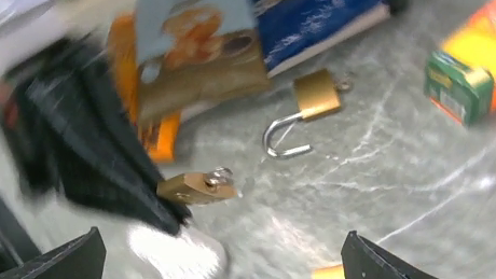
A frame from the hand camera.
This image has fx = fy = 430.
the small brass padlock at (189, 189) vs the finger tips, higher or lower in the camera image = higher
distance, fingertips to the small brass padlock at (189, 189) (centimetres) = 10
